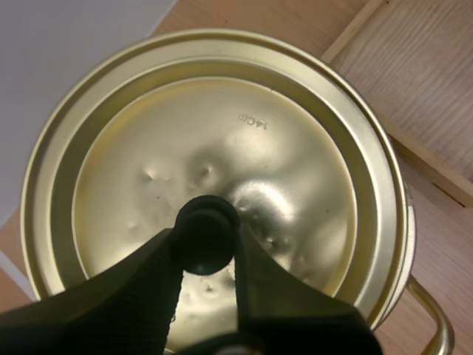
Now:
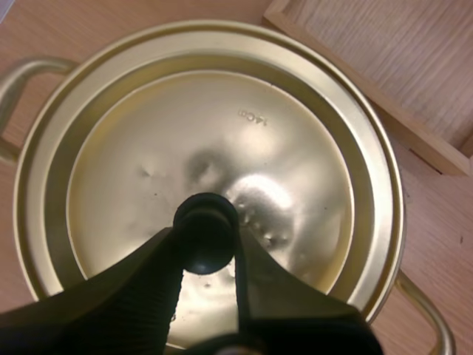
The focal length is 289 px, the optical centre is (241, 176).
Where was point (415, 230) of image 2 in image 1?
[439, 256]
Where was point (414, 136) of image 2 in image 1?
[434, 170]
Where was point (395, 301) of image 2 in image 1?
[419, 322]
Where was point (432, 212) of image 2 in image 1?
[455, 241]
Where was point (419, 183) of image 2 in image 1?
[442, 213]
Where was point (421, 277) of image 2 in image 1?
[446, 302]
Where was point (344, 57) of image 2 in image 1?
[373, 104]
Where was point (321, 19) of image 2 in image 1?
[355, 75]
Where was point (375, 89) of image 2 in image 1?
[398, 130]
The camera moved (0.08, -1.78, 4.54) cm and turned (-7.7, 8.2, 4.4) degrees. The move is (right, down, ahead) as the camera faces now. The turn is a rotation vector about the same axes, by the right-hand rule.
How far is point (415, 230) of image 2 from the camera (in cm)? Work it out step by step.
Same point in image 1: (439, 256)
Lens distortion: small
Corrected for the turn = (439, 256) rotated by (7.7, -8.2, -4.4) degrees = (383, 199)
Disparity in x = 383 - 415 = -32 px
Pixels from centre = 383 - 241 = 142 px
Depth = (focal length × move right - pixels from centre × move ahead) / disparity = (289 × 0.08 - 142 × 4.54) / (-32) = (23.12 - 644.68) / (-32) = -621.56 / (-32) = 19.4 cm
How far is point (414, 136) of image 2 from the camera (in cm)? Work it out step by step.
Same point in image 1: (434, 170)
Lens distortion: small
Corrected for the turn = (434, 170) rotated by (7.7, -8.2, -4.4) degrees = (379, 120)
Disparity in x = 379 - 414 = -35 px
Pixels from centre = 379 - 241 = 138 px
Depth = (focal length × move right - pixels from centre × move ahead) / disparity = (289 × 0.08 - 138 × 4.54) / (-35) = (23.12 - 626.52) / (-35) = -603.4 / (-35) = 17.2 cm
